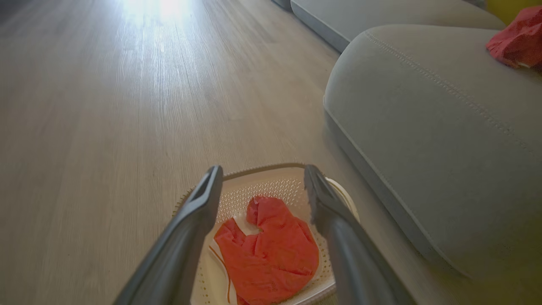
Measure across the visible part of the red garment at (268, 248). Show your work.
Actual size: about 18.2 cm
Edges: (227, 268), (309, 230)
Apparent size = sqrt((309 - 227)^2 + (268 - 230)^2) = 90 px
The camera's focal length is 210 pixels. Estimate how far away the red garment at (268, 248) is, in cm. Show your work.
Distance from the camera = focal length * actual size / apparent size = 210 * 18.2 / 90 = 42.5 cm
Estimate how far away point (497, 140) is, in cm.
28.0
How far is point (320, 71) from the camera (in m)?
1.026
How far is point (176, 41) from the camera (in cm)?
108.1
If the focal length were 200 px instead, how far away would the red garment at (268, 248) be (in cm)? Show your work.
Distance from the camera = focal length * actual size / apparent size = 200 * 18.2 / 90 = 40.4 cm
